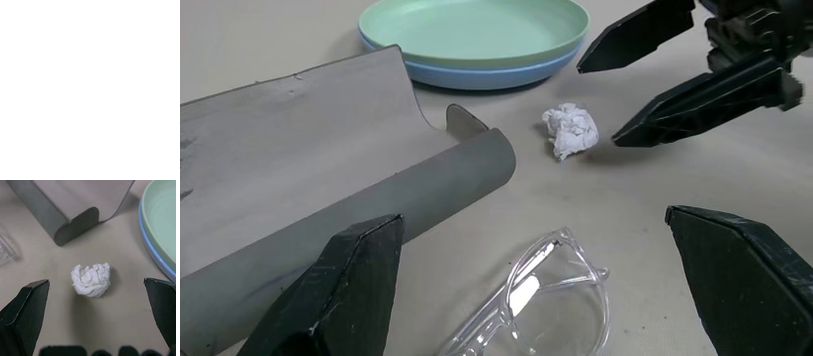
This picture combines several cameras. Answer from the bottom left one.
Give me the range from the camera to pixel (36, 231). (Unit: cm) approximately 16.4 cm
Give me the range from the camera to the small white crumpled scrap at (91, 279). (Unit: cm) approximately 12.2 cm
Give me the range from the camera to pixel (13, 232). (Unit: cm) approximately 16.2 cm
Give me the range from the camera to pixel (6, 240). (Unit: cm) approximately 15.6 cm
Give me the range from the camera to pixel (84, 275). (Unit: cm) approximately 12.4 cm
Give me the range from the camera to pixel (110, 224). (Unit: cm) approximately 17.5 cm
